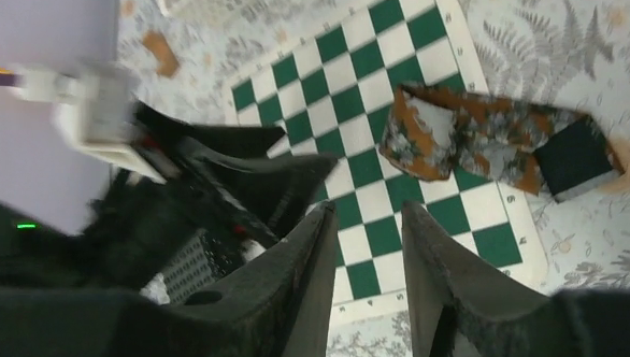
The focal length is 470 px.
Query: What's the camera depth reading for the surface at <626, 160>?
1: 0.17 meters
2: 0.34 meters
Result: 2
Query: What's the camera depth reading for the surface at <611, 57>?
1: 0.35 meters
2: 0.84 meters
3: 0.54 meters
Result: 1
Query: What's the camera depth reading for the surface at <85, 144>?
1: 0.14 meters
2: 0.26 meters
Result: 2
Query: What's the camera depth reading for the surface at <33, 55>?
1: 0.80 meters
2: 0.51 meters
Result: 1
Query: What's the camera depth reading for the surface at <546, 167>?
1: 0.18 meters
2: 0.37 meters
Result: 2
Query: What's the camera depth reading for the surface at <126, 243>?
1: 0.20 meters
2: 0.13 meters
3: 0.30 meters
Result: 3
Query: How far does the camera sit from the surface at <532, 115>?
1: 0.37 meters
2: 0.19 meters
3: 0.13 meters
4: 0.27 meters
Result: 1
Query: Estimate the distance that separates the surface at <546, 167> and the surface at <33, 55>.
1: 0.37 meters
2: 3.71 meters
3: 1.72 meters
4: 0.80 meters
Result: 4
